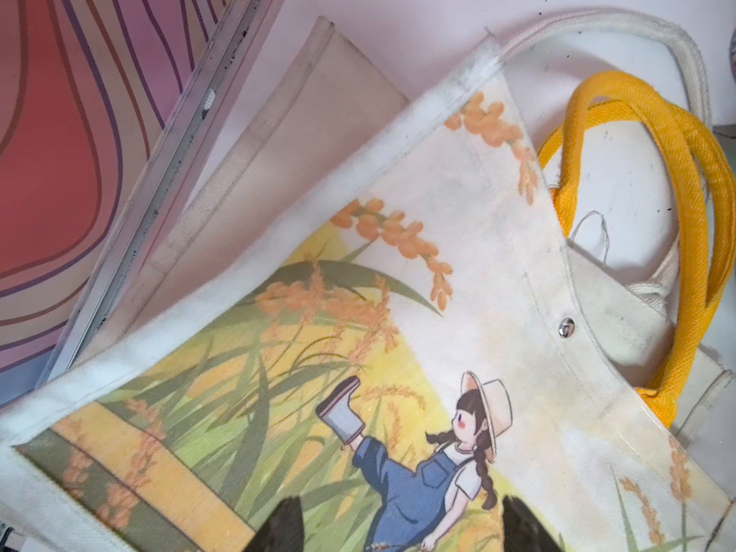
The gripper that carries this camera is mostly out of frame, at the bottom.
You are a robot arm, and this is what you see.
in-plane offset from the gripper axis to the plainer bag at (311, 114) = left 2.0 inches, then up 3.3 inches
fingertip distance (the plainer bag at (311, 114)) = 8.3 inches
